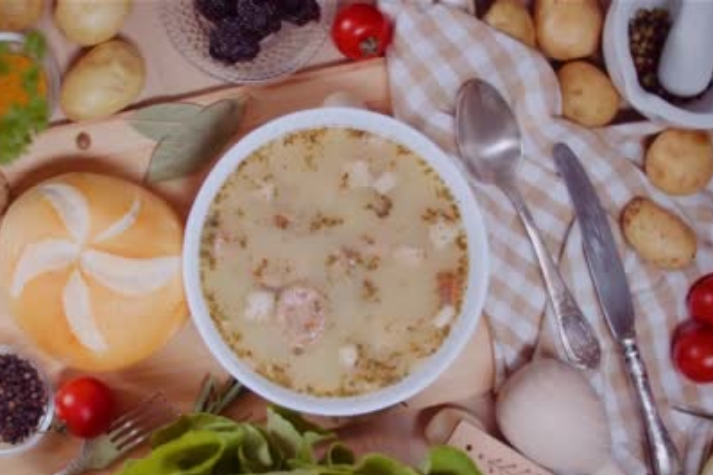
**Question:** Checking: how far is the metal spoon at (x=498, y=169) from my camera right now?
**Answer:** approx. 39.5 in

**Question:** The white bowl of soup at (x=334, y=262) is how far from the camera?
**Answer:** approx. 38.6 in

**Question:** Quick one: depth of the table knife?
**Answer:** approx. 39.3 in

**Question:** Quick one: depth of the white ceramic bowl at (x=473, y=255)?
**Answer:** approx. 38.3 in

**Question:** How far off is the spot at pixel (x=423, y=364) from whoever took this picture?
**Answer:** approx. 38.4 in

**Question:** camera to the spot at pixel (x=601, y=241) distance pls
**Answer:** approx. 39.5 in

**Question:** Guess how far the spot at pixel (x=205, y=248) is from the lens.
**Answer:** approx. 38.6 in

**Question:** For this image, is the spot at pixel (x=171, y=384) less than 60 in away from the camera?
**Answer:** yes

